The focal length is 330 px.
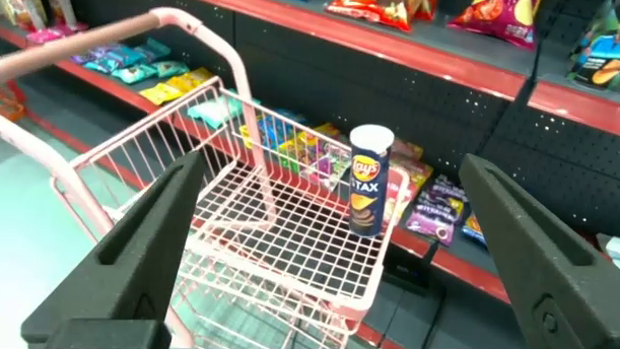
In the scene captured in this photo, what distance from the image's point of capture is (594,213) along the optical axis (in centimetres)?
83.9

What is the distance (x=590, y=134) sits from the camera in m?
0.75

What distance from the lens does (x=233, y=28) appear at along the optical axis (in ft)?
3.60

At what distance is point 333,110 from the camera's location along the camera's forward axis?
42.06 inches

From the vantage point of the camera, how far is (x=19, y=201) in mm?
1381

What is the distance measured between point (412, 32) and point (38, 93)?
2.05m

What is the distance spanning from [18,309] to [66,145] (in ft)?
2.79

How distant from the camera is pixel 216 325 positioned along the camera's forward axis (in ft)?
3.44

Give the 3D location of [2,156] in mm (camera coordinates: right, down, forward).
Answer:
(-1461, -85, 1549)

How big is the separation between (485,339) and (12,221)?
1793 mm

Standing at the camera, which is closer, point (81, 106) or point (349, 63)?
point (349, 63)

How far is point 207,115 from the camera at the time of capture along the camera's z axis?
3.318 feet

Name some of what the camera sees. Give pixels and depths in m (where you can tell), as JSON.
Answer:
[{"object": "can", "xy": [368, 184], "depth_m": 0.548}, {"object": "cart", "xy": [238, 224]}]

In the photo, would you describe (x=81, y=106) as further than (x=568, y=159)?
Yes

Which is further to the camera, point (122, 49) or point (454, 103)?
point (122, 49)

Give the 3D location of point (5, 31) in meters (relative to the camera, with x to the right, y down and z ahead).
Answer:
(-1.323, -0.621, 1.429)

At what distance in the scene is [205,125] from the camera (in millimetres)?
957

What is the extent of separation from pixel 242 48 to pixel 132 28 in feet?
1.82
